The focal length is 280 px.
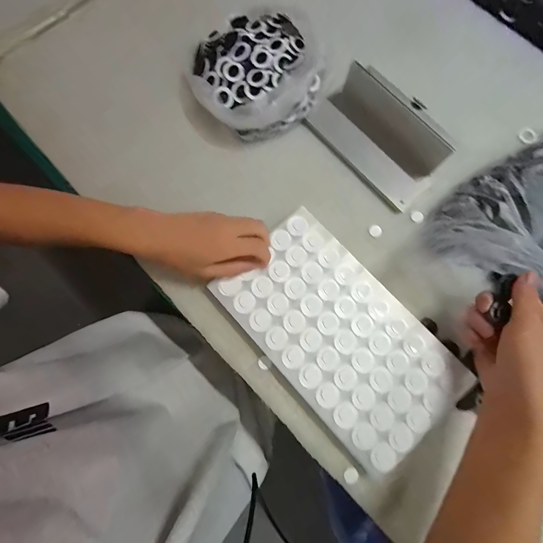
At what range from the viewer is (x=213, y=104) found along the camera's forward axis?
0.379 m

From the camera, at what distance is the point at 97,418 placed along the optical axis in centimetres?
27.5

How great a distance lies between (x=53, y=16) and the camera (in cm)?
43.1

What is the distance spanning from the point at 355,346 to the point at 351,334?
15 mm

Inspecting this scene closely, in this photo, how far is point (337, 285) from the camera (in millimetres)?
345

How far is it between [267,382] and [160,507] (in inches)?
6.31

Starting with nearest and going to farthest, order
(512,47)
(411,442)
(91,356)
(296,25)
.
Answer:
(411,442) < (91,356) < (296,25) < (512,47)

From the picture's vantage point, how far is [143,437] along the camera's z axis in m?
0.322

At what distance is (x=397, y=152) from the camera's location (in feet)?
1.270

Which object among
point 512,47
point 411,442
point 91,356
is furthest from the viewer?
point 512,47

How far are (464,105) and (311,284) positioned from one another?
0.373m

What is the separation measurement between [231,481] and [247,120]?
1.703ft

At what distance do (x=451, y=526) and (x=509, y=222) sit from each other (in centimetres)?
33.8

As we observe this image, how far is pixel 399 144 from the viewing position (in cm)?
38.1

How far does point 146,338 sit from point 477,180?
0.550 metres

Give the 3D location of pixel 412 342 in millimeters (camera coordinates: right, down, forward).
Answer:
(169, 85, 332)

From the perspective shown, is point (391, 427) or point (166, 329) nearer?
point (391, 427)

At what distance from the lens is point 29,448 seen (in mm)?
203

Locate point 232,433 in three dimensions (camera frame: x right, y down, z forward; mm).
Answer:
(-57, 237, 406)

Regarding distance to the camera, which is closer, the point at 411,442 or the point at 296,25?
the point at 411,442

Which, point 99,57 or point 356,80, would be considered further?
point 99,57

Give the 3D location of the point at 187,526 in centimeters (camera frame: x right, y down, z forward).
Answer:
(-7.8, 23.5, 25.6)

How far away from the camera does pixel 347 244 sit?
41.3 cm
